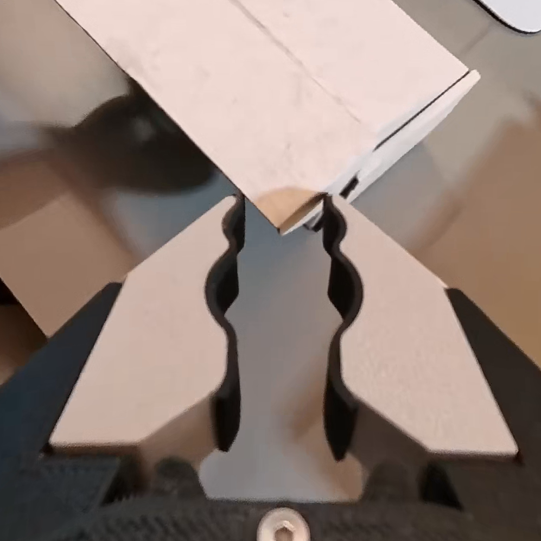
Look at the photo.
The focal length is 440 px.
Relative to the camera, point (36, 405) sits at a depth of 7.2 cm.
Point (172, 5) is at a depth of 15.2 cm.
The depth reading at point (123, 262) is 19.2 cm.
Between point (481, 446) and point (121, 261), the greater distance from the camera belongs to point (121, 261).
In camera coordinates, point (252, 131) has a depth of 14.2 cm.
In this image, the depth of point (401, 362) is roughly 7.7 cm.
